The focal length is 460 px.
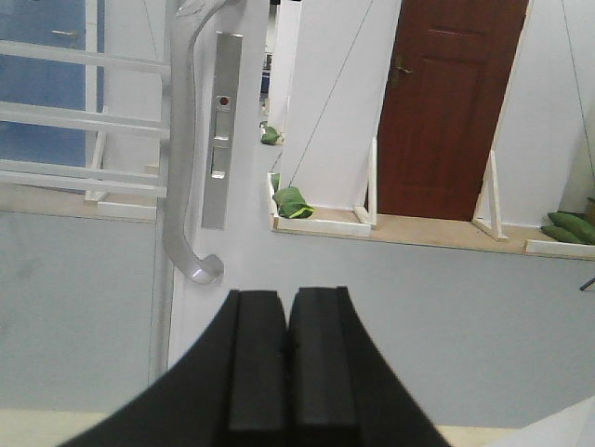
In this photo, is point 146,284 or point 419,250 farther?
point 419,250

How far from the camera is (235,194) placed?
51.7 centimetres

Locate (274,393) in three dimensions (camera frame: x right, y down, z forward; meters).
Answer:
(-0.002, 0.033, 0.082)

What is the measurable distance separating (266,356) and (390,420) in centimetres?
2.8

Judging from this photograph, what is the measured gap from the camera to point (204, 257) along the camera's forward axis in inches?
20.92

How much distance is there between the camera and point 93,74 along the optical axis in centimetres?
50.7

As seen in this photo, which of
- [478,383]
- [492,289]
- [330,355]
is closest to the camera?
[330,355]

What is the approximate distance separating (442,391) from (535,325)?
0.779 meters

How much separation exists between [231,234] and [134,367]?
0.734 feet

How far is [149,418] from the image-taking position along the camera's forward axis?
0.072 metres

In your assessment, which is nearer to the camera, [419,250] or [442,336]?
[442,336]

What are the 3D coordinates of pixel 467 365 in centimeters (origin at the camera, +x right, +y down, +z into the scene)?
(66.9, 60.4, 173.5)

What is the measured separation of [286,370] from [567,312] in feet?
8.447

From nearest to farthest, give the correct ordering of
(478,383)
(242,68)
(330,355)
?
(330,355) → (242,68) → (478,383)

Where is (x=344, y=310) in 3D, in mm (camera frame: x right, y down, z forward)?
(13, 24, 105)

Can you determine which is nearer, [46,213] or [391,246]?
[46,213]

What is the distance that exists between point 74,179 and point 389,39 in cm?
278.1

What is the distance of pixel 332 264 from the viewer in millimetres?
2454

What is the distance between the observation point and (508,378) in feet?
5.526

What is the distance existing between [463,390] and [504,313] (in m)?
0.702

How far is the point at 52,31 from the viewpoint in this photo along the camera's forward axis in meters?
0.481

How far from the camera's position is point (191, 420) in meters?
0.072

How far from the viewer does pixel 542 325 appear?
6.857 ft
